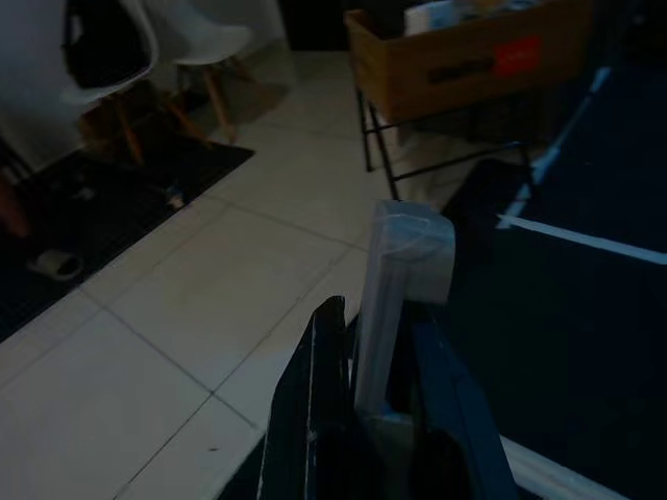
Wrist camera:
[request] Let me know whether point (183, 394) is farther from the camera than 600mm.
Options: Yes | No
[reply] Yes
[request] Calculate the distance from point (450, 369) to point (577, 28).
Options: 627mm | 990mm | 1563mm | 397mm
[reply] 990mm
[request] How far from the camera would you say point (417, 260) is?
Options: 71mm | 48mm | 105mm
[reply] 71mm
[request] Tell me the distance from the viewpoint to point (428, 114).
Options: 1323mm | 875mm | 3021mm | 1999mm
[reply] 875mm
[request] Give the depth of point (592, 267) relative to the camera.
Options: 931mm | 550mm
[reply] 931mm
[request] What's the camera's distance to point (450, 369)?
Options: 74mm | 338mm | 35mm | 158mm
[reply] 74mm
[request] Next, the distance between point (187, 417) and point (417, 260).
Options: 1031mm | 245mm | 119mm | 502mm
[reply] 1031mm
